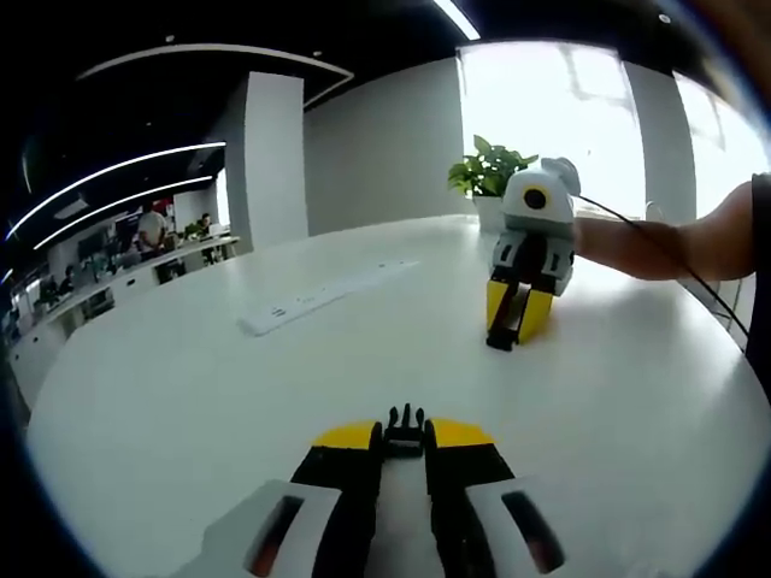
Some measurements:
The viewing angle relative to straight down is 70°.
